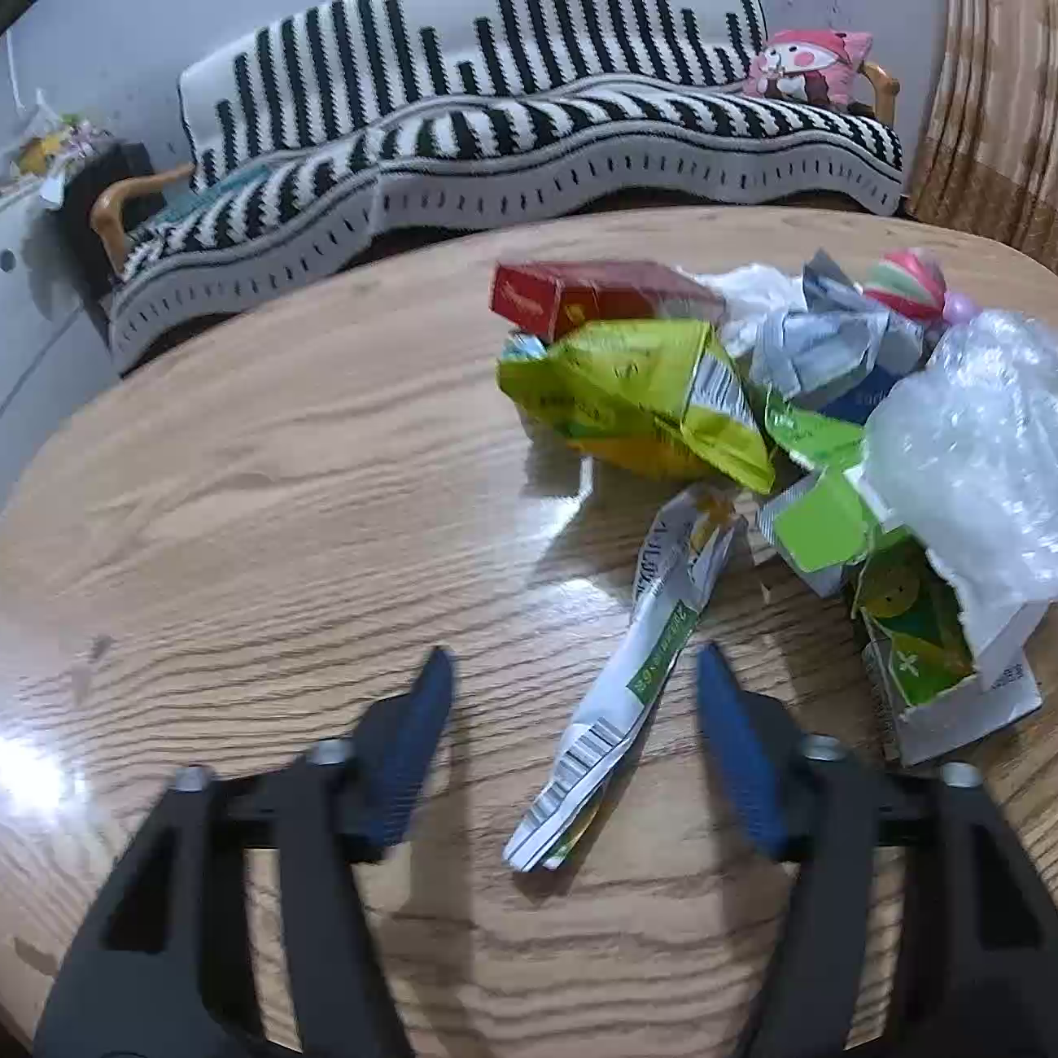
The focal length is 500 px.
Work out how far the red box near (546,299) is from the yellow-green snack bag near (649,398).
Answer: Approximately 6.9 centimeters
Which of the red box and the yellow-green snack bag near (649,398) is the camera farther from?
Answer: The red box
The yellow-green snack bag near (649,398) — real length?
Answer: Approximately 6.9 centimeters
